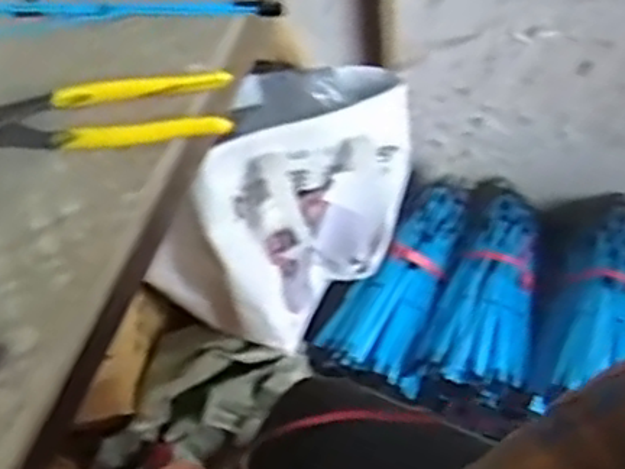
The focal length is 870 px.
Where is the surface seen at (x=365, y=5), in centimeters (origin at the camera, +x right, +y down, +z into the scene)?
(6.1, -26.4, 100.1)

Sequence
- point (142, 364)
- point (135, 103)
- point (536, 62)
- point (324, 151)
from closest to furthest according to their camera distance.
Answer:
point (135, 103), point (324, 151), point (536, 62), point (142, 364)

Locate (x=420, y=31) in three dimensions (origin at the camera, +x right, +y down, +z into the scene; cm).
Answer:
(12.2, -23.0, 98.5)

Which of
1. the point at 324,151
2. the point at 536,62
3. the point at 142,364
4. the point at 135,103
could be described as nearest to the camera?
the point at 135,103

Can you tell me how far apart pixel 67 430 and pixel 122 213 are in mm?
628

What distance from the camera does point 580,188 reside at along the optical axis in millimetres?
1122

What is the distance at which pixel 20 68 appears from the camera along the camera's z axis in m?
0.570

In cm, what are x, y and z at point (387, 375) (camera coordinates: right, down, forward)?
(8.8, 16.7, 103.2)

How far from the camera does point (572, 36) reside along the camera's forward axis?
0.909 meters

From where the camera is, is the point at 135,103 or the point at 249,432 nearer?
the point at 135,103

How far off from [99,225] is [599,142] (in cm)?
71.7

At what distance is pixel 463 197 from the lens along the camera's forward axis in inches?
45.38

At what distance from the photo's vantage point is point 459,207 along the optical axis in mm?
1148

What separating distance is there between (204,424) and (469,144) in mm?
487

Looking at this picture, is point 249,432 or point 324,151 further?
point 249,432

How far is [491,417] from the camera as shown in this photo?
3.382 feet

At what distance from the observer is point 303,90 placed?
0.919m

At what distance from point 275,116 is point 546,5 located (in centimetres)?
30.2

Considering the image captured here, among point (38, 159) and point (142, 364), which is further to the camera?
point (142, 364)

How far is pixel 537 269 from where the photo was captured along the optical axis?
106.5cm

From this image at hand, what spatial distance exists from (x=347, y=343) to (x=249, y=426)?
0.522 ft

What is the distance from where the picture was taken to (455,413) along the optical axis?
1046mm

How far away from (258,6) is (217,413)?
621mm
